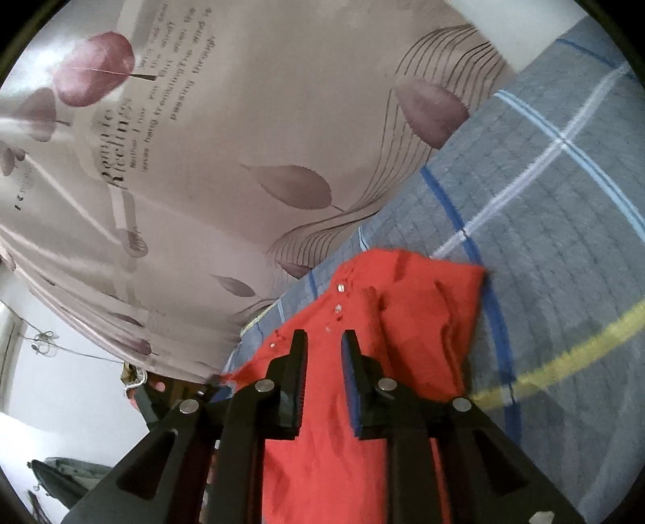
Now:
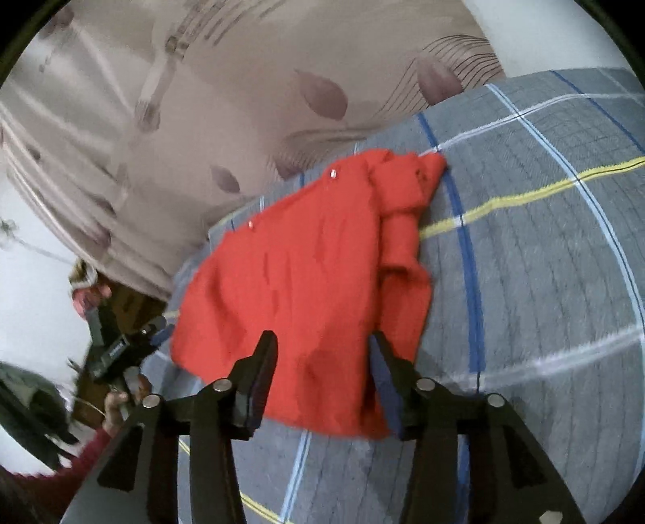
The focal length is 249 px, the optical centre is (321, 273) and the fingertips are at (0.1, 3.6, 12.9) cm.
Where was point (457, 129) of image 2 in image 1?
[483, 190]
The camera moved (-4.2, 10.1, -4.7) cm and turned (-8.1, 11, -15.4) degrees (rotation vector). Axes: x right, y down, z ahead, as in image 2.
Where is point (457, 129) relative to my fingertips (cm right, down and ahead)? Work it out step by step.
Match in image 1: (483, 190)
Lens distortion: too large to triangulate
Depth by eye ≈ 19.8 cm
Right of the camera ≈ 14.1 cm
Down from the camera ≈ -15.0 cm
Offset = (right, down, depth) - fingertips = (14.1, -15.0, 19.8) - (0.1, 3.6, 12.9) = (14.0, -18.6, 6.9) cm
Would closing now pinch that exact spot? no
